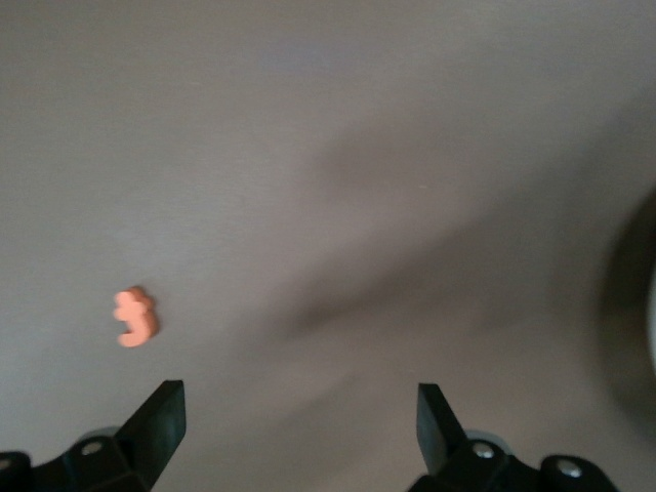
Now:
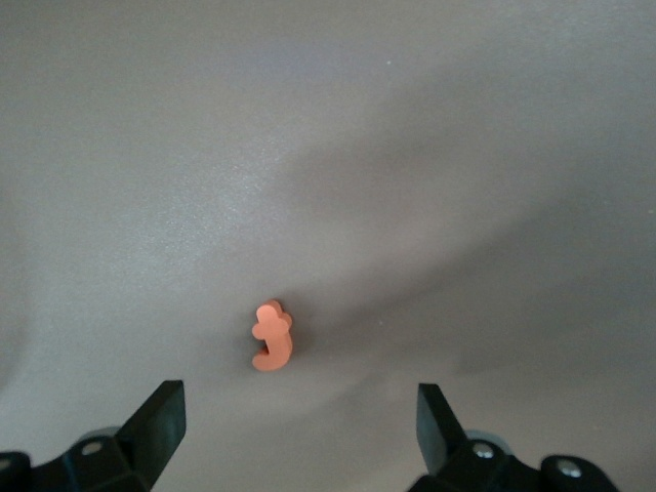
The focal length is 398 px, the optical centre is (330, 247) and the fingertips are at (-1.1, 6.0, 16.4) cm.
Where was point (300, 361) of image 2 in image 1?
[163, 337]
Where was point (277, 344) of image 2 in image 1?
[138, 324]
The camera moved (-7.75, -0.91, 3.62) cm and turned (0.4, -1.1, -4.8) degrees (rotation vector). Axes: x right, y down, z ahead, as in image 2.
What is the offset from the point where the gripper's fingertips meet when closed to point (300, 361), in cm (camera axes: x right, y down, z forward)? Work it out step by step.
In image 1: (163, 337)
Lens distortion: small
Corrected for the turn = (163, 337) rotated by (-0.4, 1.1, 4.8) degrees = (165, 325)
Shift in x = 165 - 300 = -135 px
Pixels from centre = 165 - 330 = -165 px
Depth = (focal length · move right - pixels from centre · move ahead) / shift = (398 · (-7.75) - (-165) · 3.62) / (-135) = (-3084.5 - (-597.3)) / (-135) = -2487.2 / (-135) = 18.4 cm
Right of the camera = (x - centre x) · depth / focal length = (300 - 330) · 18.4 / 398 = -1.4 cm
Down from the camera = (y - centre y) · depth / focal length = (361 - 247) · 18.4 / 398 = 5.3 cm
From the fingertips = (right, down, depth) - fingertips = (-1.4, 5.3, 18.4) - (-1.1, 6.0, 16.4) = (-0.3, -0.7, 2.0) cm
If I closed now, would that point be between the fingertips? no
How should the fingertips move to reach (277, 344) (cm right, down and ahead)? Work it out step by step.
In image 1: (138, 324)
Lens distortion: small
Corrected for the turn = (138, 324) rotated by (-0.4, 1.1, 4.8) degrees = (141, 310)
Shift in x = 141 - 277 = -136 px
Pixels from centre = 141 - 330 = -189 px
Depth = (focal length · move right - pixels from centre · move ahead) / shift = (398 · (-7.75) - (-189) · 3.62) / (-136) = (-3084.5 - (-684.18)) / (-136) = -2400.32 / (-136) = 17.6 cm
Right of the camera = (x - centre x) · depth / focal length = (277 - 330) · 17.6 / 398 = -2.3 cm
Down from the camera = (y - centre y) · depth / focal length = (344 - 247) · 17.6 / 398 = 4.3 cm
From the fingertips = (right, down, depth) - fingertips = (-2.3, 4.3, 17.6) - (-1.1, 6.0, 16.4) = (-1.2, -1.7, 1.2) cm
If I closed now, would that point be between the fingertips? maybe
